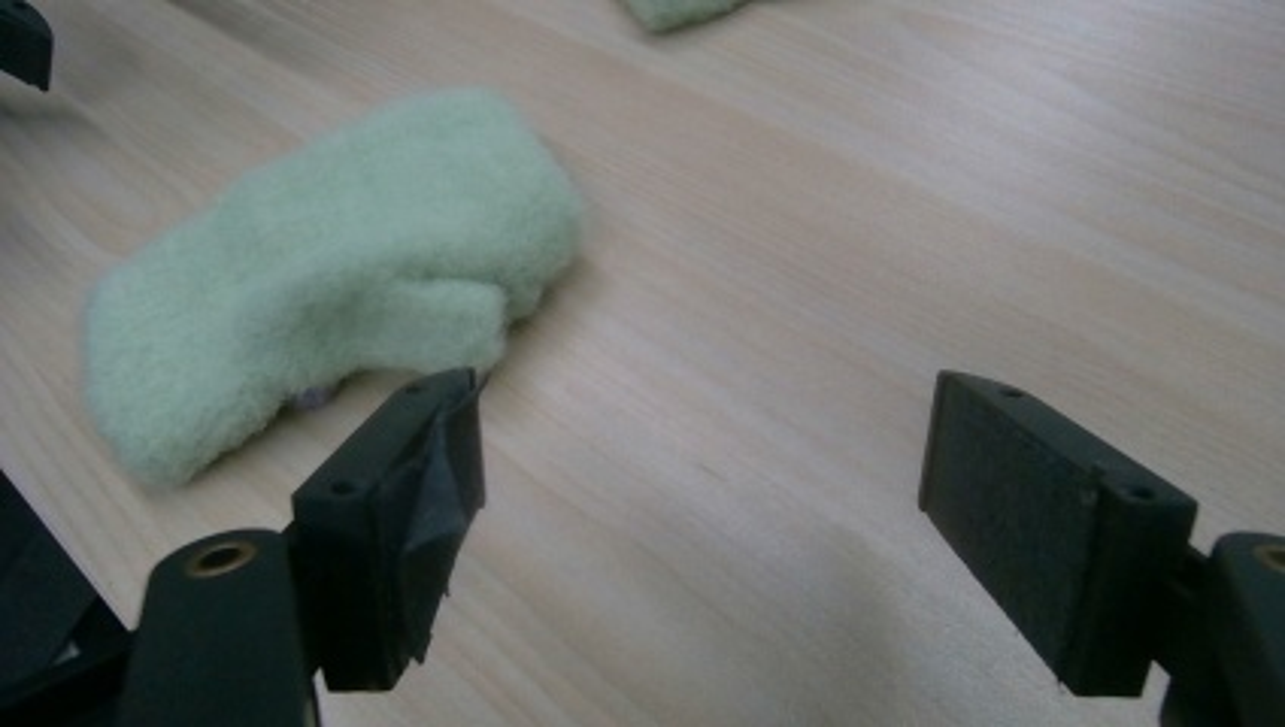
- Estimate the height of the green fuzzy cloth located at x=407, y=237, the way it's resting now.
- 2.7 cm
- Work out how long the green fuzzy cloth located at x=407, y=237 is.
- 11.4 cm
